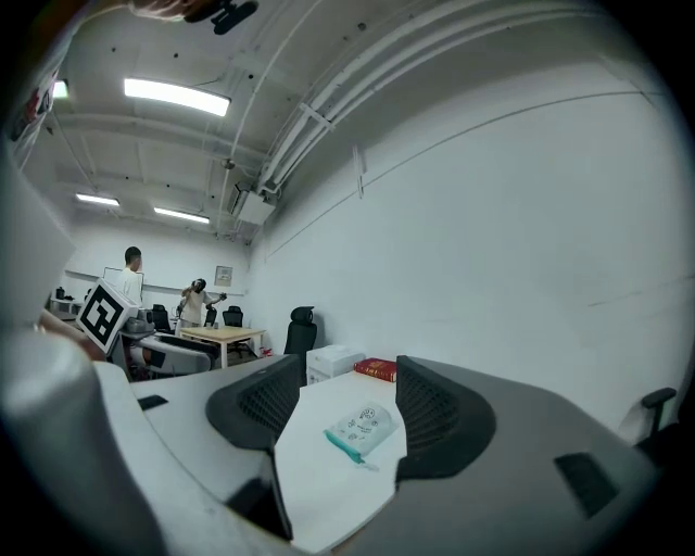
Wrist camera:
In terms of distance to the camera, which is greater: pixel (217,185) or pixel (291,275)?
pixel (217,185)

Which is closest to the camera between pixel (227,247) and pixel (380,240)?
pixel (380,240)

Along the viewing direction, how far away is pixel (224,327)? Use meters. Number only.
2.76

Checking: how far is pixel (449,323) from my camera right now? Use meters. Number only.
0.73

Not the pixel distance, the real one: how far is pixel (291,275) from pixel (217,185)? Use meters. Number only.
2.67

Estimate the distance from the camera to pixel (494,306). Use meters. Number only.
0.59

Distance, pixel (380,240) to pixel (449,323)? Use meters. Number only.
0.70

